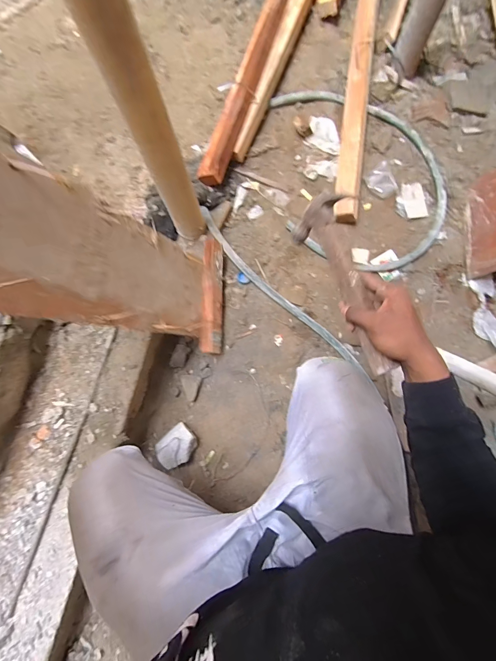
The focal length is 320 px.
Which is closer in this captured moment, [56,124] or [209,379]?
[209,379]

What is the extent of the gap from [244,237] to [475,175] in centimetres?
71.8

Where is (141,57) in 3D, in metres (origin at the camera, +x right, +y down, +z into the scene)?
(-0.147, -0.375, 0.437)

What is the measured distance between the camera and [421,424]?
40.6 cm

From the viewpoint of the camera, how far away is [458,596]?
0.186 meters

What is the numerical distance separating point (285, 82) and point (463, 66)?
0.595m

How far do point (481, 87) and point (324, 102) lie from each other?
54.6cm

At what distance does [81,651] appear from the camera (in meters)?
0.647

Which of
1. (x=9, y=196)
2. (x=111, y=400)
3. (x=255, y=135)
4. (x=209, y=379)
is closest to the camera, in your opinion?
(x=9, y=196)

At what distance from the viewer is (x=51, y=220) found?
0.427 metres

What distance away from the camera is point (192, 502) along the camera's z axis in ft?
1.727

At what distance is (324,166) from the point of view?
3.075 feet

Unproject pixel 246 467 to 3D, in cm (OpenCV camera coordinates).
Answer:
(-0.4, 34.1, 79.1)

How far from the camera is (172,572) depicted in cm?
44.1

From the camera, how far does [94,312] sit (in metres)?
0.490

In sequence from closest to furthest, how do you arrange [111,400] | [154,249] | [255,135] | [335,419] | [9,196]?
[9,196], [335,419], [154,249], [111,400], [255,135]

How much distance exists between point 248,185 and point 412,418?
0.759 m

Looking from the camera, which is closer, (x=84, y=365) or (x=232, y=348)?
(x=84, y=365)

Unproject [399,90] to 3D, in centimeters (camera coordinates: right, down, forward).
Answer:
(47.6, -75.5, 99.7)

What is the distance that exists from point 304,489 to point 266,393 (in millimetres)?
335

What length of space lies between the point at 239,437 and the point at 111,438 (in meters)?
0.301

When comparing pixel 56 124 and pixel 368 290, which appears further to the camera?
pixel 56 124

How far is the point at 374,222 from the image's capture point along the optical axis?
90.6 centimetres
